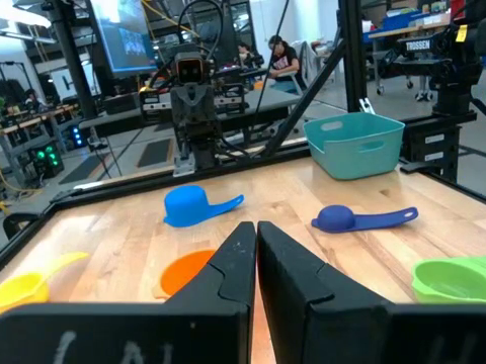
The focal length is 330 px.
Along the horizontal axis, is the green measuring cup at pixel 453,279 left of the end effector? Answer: No.
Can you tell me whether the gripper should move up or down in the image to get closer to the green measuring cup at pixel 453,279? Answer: Down.
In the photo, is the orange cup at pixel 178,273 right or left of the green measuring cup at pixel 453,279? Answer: Left.
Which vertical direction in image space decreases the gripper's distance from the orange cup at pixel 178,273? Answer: Down.
